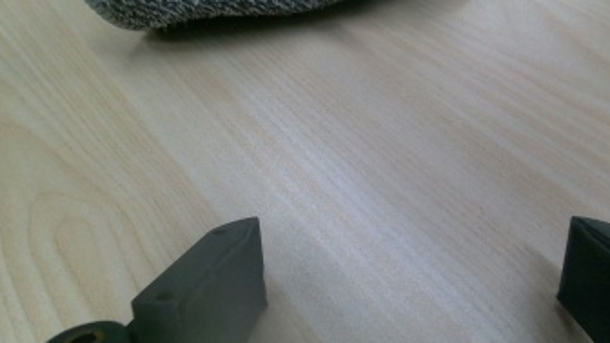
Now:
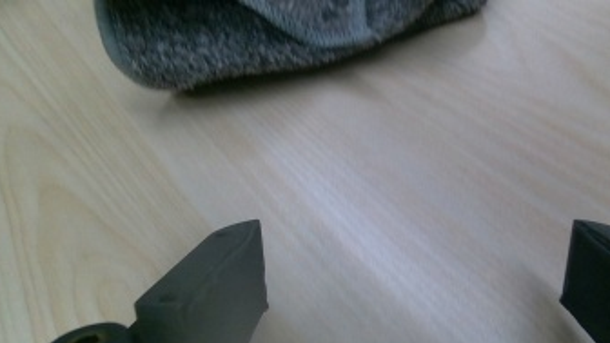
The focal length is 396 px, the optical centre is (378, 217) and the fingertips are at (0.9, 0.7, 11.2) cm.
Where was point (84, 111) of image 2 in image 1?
[45, 48]
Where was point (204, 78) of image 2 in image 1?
[178, 16]
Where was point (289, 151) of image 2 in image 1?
[268, 96]
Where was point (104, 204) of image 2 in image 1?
[65, 142]
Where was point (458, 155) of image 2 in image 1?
[442, 107]
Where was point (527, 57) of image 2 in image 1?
[513, 16]
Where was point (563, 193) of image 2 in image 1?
[547, 146]
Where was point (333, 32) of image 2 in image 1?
out of view
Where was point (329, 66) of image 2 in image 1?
[312, 12]
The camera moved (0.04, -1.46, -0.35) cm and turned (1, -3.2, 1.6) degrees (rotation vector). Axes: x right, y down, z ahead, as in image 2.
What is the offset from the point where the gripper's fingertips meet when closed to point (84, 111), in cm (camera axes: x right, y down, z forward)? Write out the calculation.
In image 1: (45, 48)
Lens distortion: small
Corrected for the turn = (45, 48) rotated by (-1, 3.2, -1.6) degrees = (79, 72)
Shift in y = 72 - 111 = -39 px
Pixels from centre = 72 - 217 = -145 px
Depth = (focal length * move down - pixels from centre * move ahead) / shift = (396 * (-1.46) - (-145) * (-0.35)) / (-39) = (-578.16 - 50.75) / (-39) = -628.91 / (-39) = 16.1 cm
Right of the camera = (x - centre x) * depth / focal length = (84 - 378) * 16.1 / 396 = -12.0 cm
Down from the camera = (y - centre y) * depth / focal length = (111 - 217) * 16.1 / 396 = -4.3 cm
Offset = (right, down, depth) - fingertips = (-12.0, -4.3, 16.1) - (0.9, 0.7, 11.2) = (-12.9, -5.0, 4.9) cm
Would the fingertips close on that exact spot? no
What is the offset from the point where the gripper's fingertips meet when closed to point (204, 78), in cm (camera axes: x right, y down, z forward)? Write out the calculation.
In image 1: (178, 16)
Lens distortion: small
Corrected for the turn = (178, 16) rotated by (-1, 3.2, -1.6) degrees = (201, 35)
Shift in y = 35 - 78 = -43 px
Pixels from centre = 35 - 217 = -182 px
Depth = (focal length * move down - pixels from centre * move ahead) / shift = (396 * (-1.46) - (-182) * (-0.35)) / (-43) = (-578.16 - 63.7) / (-43) = -641.86 / (-43) = 14.9 cm
Right of the camera = (x - centre x) * depth / focal length = (204 - 378) * 14.9 / 396 = -6.5 cm
Down from the camera = (y - centre y) * depth / focal length = (78 - 217) * 14.9 / 396 = -5.2 cm
Offset = (right, down, depth) - fingertips = (-6.5, -5.2, 14.9) - (0.9, 0.7, 11.2) = (-7.4, -5.9, 3.7) cm
Would the fingertips close on that exact spot? no
